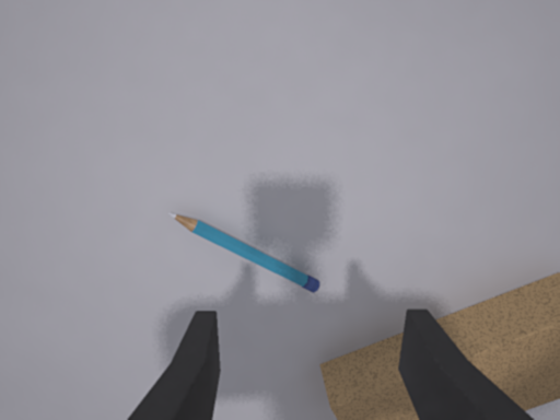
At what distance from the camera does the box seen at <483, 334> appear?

roughly 223 mm

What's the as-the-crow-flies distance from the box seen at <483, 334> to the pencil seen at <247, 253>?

roughly 145 mm

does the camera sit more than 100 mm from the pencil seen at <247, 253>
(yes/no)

yes

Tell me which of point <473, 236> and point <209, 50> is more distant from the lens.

point <473, 236>

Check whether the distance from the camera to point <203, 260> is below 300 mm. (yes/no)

yes

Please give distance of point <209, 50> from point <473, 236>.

roughly 169 mm

